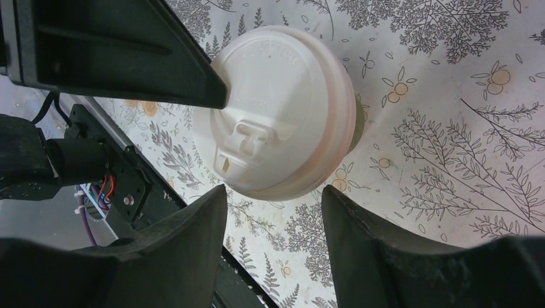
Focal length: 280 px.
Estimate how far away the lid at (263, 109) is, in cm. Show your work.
Physical size ≈ 7.6 cm
Opposite edges: (234, 188), (291, 36)
Apparent size = √((291 - 234)² + (188 - 36)²) = 162 px
Distance from the camera = focal length · physical size / apparent size = 280 · 7.6 / 162 = 13.1 cm
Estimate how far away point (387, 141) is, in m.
0.22
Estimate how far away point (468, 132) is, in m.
0.19
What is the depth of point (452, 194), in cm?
20.2
